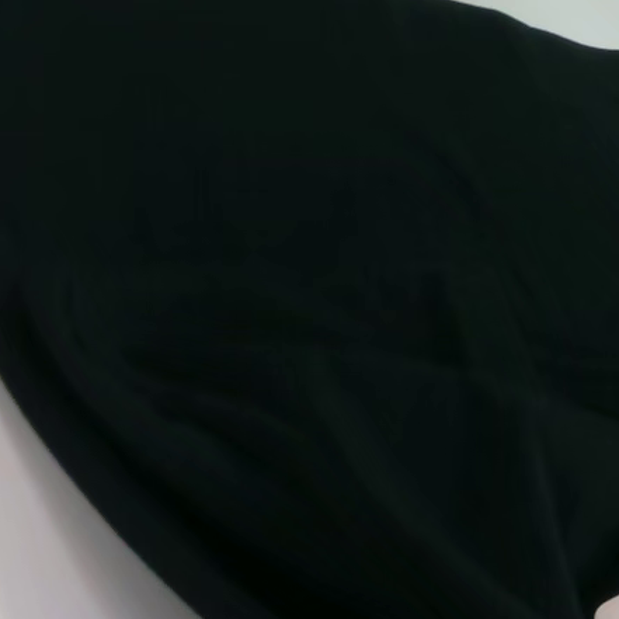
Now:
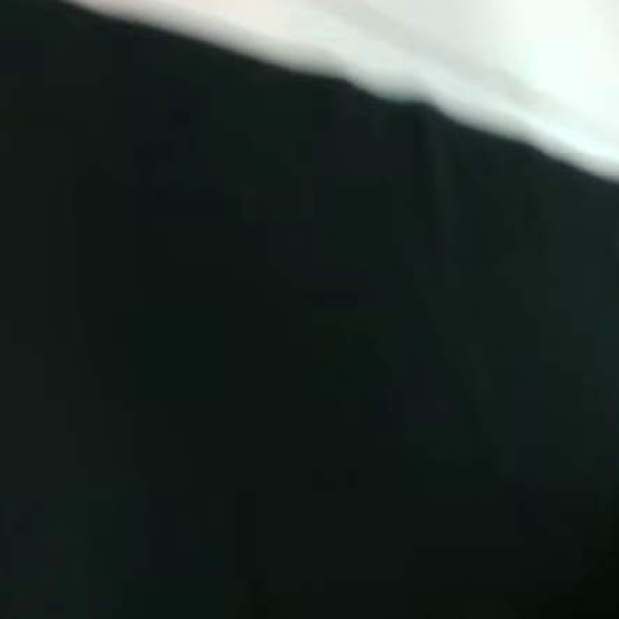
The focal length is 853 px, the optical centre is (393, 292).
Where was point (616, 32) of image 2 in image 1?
out of view
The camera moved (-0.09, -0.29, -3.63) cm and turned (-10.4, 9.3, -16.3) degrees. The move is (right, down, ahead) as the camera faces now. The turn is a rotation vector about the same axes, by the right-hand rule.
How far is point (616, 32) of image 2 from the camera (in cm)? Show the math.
In image 1: out of view, so can't triangulate
Depth ≈ 74.5 cm
